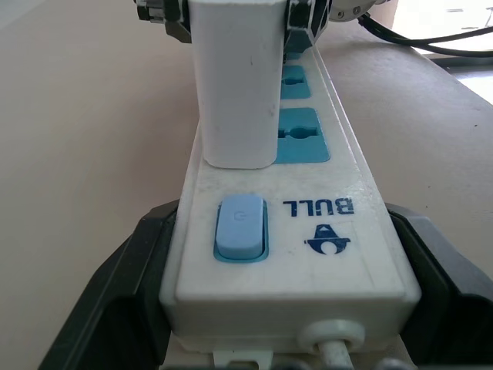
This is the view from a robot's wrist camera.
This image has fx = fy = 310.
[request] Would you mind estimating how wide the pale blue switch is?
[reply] 1.1 centimeters
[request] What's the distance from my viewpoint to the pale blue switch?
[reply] 7.2 centimeters
